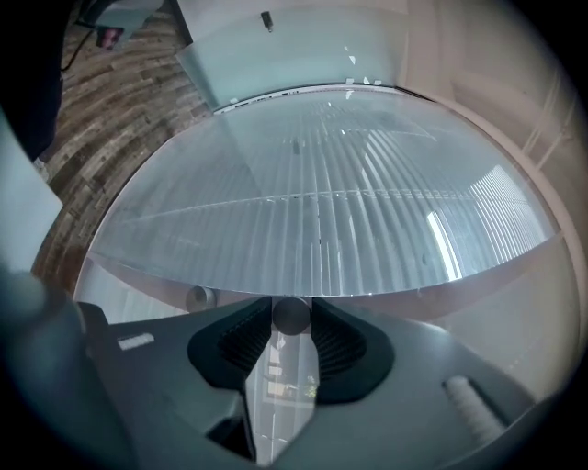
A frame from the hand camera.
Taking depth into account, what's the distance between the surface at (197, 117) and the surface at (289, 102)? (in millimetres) 1282 mm.
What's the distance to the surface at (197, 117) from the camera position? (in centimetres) 107.0 cm.
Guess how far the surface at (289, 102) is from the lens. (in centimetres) 55.3 cm.
